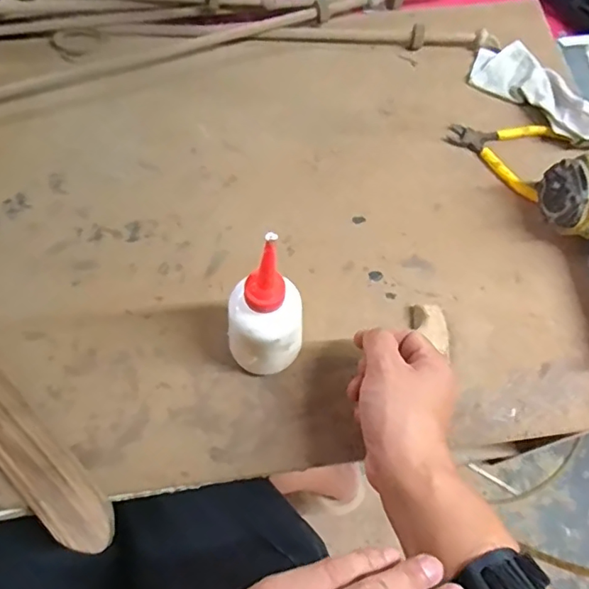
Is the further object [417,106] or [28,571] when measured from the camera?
[417,106]

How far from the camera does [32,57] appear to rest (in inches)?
23.10

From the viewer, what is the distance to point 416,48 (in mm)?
611

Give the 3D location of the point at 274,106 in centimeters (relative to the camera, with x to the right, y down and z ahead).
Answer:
(-2.3, -20.3, 58.5)

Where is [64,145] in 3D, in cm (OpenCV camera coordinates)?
(-23.9, -15.3, 54.8)

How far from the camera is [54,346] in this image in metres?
0.458

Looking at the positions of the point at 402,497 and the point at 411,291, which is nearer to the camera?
the point at 402,497

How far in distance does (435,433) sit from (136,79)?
489 mm

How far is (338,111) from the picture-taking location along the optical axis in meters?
0.583

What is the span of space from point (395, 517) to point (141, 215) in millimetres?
362

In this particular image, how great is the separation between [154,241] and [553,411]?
0.396 meters

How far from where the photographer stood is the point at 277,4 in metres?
0.614

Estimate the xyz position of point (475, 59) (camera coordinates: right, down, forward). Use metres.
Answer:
(0.199, -0.258, 0.605)

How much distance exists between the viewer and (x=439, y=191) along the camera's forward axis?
0.542 metres

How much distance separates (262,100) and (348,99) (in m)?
0.094

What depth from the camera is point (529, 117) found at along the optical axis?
57.4 cm

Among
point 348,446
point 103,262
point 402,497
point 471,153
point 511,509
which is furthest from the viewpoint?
point 511,509

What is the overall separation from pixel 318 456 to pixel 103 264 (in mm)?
268

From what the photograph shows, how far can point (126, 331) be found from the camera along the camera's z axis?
470 mm

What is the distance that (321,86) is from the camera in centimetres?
59.4

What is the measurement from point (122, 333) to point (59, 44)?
0.352 meters

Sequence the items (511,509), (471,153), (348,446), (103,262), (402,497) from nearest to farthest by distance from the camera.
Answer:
(402,497), (348,446), (103,262), (471,153), (511,509)
